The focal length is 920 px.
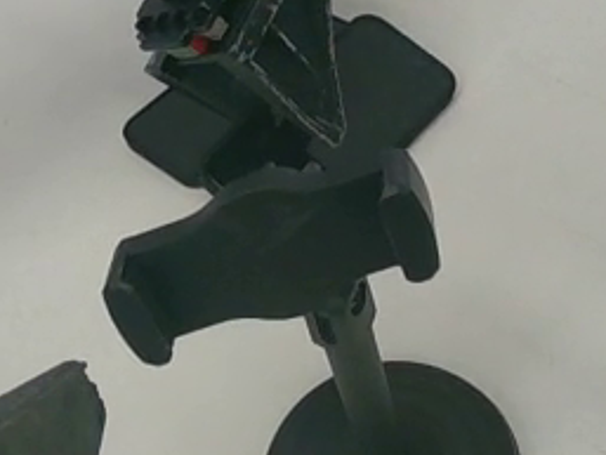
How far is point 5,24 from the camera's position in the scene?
67.2cm

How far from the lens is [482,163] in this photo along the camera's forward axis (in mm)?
500

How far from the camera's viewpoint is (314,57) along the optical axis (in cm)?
44.9

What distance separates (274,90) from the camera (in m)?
0.435

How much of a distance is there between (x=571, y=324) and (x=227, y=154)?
21.9cm

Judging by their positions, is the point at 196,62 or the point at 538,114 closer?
the point at 196,62

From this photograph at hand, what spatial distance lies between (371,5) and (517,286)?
0.805 ft

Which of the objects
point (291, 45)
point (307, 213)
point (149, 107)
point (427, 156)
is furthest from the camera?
point (149, 107)

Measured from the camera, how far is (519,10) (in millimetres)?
575

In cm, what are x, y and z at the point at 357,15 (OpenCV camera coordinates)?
(3.6, -13.7, 60.1)

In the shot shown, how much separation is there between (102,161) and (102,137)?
0.070 feet

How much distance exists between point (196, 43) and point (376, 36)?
0.175 meters

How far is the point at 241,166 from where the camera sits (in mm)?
527

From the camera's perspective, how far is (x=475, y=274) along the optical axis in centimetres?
45.3

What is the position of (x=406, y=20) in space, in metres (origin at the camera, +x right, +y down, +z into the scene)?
(0.067, -0.132, 0.591)

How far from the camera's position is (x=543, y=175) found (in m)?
0.486

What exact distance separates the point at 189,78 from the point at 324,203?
30.0cm

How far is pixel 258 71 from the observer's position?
0.424 metres

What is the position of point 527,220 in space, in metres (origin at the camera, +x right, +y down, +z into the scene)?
(0.116, -0.004, 0.468)

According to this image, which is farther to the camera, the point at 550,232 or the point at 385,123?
the point at 385,123

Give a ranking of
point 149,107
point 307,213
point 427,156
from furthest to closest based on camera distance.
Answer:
point 149,107, point 427,156, point 307,213

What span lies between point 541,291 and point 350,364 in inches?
6.86
